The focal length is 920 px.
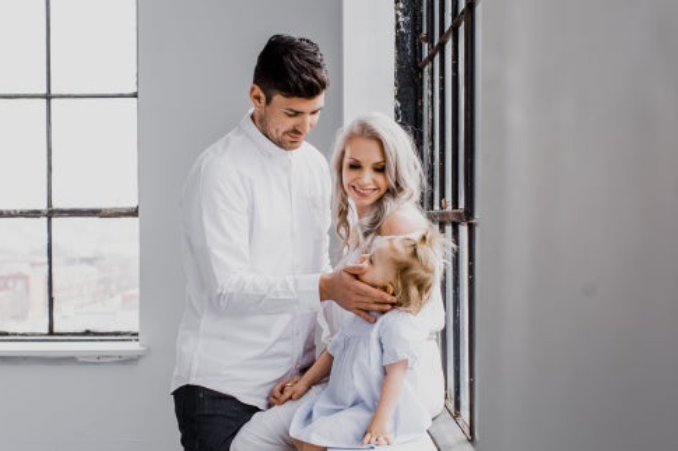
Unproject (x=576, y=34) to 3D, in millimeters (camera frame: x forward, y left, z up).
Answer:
(306, -79, 63)

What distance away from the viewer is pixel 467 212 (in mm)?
2096

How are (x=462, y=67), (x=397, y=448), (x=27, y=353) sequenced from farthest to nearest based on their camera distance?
1. (x=27, y=353)
2. (x=462, y=67)
3. (x=397, y=448)

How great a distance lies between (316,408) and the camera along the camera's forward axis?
6.16 ft

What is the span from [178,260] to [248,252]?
1.45 m

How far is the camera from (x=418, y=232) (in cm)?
188

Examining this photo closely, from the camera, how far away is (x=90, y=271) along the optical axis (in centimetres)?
367

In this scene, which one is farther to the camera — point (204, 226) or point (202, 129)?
point (202, 129)

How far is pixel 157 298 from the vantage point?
347cm

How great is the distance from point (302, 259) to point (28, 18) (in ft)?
6.96

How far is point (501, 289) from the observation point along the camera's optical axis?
0.40m

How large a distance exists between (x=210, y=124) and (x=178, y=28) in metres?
0.38

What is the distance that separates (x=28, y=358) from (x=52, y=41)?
49.3 inches

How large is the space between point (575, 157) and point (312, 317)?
1934 mm

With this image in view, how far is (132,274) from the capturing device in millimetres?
3653

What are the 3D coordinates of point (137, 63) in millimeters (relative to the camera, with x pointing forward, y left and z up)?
(3513, 758, 610)

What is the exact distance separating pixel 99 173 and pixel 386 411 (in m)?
2.23

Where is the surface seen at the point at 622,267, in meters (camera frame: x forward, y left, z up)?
(0.26, -0.08, -0.01)

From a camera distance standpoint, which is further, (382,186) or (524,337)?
(382,186)

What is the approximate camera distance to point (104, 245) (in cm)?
367

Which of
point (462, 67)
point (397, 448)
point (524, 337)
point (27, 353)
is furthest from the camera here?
point (27, 353)

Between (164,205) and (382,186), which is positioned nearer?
(382,186)

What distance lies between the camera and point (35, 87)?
372 cm
